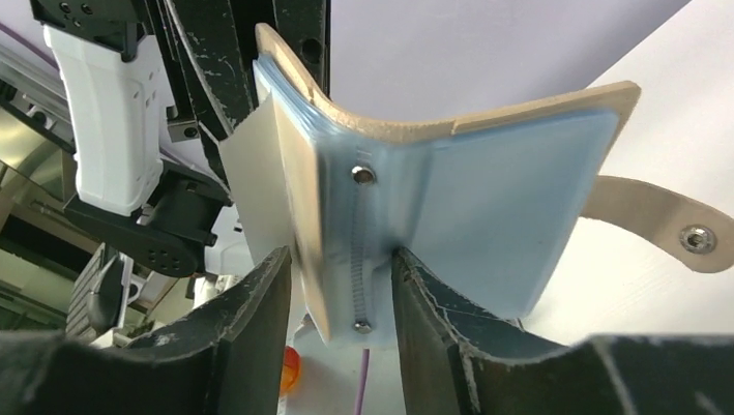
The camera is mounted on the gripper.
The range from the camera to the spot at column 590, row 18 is 610 millimetres.
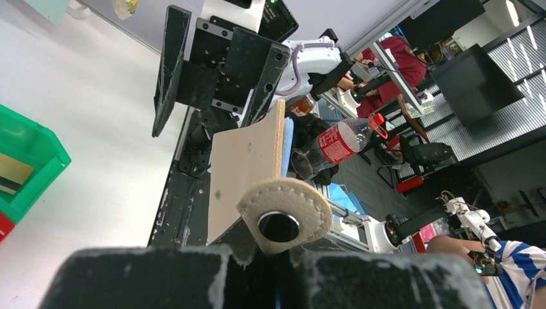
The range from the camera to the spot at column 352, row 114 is 1577 millimetres.
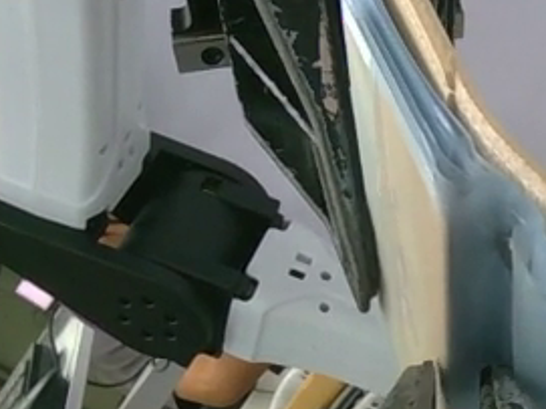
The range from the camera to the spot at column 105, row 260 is 426 millimetres.
